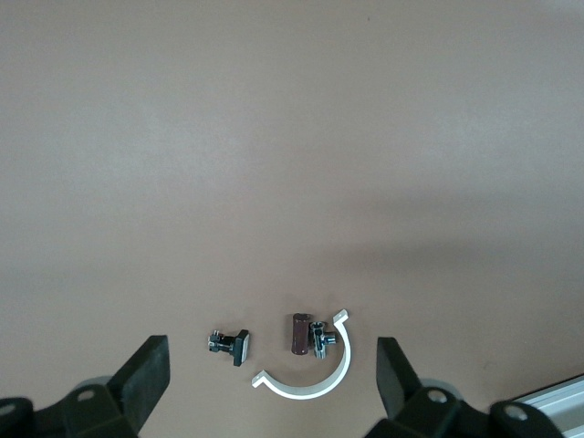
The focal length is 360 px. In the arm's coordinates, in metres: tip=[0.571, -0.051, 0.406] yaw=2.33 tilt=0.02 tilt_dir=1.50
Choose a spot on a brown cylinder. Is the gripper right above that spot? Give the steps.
Brown cylinder: pixel (301, 319)
Spot straight below the gripper: (285, 235)
Gap right in the picture ~ 0.023 m
Gap up in the picture ~ -0.136 m
Picture right, in the arm's axes = (cos(yaw), sin(yaw)) = (cos(2.33), sin(2.33)) = (-0.688, 0.725)
Picture up, in the arm's axes = (-sin(yaw), cos(yaw)) = (-0.725, -0.688)
Move = gap right * picture right + gap up * picture up = 0.023 * (-0.688, 0.725) + (-0.136) * (-0.725, -0.688) = (0.083, 0.110) m
New position = tip + move = (0.571, -0.051) + (0.083, 0.110) = (0.654, 0.059) m
Distance to move = sqrt(0.083**2 + 0.110**2) = 0.138 m
Lined up (within 0.02 m)? 0.138 >= 0.02, so no
